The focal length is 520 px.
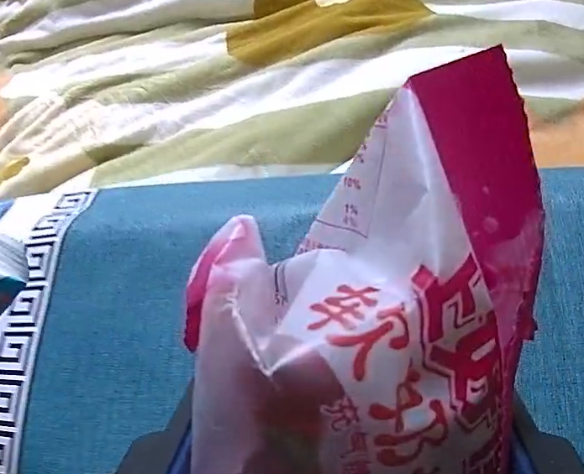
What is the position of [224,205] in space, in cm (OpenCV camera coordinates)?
(-3.1, -1.4, 23.6)

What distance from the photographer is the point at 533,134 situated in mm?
425

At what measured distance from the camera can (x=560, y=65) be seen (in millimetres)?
467

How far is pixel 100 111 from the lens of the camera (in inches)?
22.37

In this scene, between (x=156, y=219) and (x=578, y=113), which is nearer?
(x=156, y=219)

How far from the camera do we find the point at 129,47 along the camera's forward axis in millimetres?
643

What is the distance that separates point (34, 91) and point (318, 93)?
0.422 m

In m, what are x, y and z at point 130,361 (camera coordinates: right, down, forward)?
(-0.065, 0.049, 0.194)

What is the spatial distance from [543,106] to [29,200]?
0.441m

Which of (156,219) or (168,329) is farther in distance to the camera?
(156,219)

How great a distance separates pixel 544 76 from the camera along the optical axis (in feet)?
1.512

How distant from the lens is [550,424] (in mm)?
147

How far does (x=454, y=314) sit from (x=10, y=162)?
2.086ft

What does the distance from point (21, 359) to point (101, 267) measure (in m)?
0.057

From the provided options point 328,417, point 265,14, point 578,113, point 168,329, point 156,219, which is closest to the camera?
point 328,417

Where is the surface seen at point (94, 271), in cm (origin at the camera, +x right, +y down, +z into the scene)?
(-9.0, 1.5, 22.3)

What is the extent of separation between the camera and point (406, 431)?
2.81 inches

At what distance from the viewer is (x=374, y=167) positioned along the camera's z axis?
0.283 feet

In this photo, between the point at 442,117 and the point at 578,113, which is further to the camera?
the point at 578,113

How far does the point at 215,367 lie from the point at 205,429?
0.011m

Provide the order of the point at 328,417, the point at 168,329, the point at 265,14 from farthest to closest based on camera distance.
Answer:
the point at 265,14 > the point at 168,329 > the point at 328,417

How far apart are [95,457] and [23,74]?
69.0 centimetres

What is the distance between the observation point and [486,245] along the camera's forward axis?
7.7 centimetres
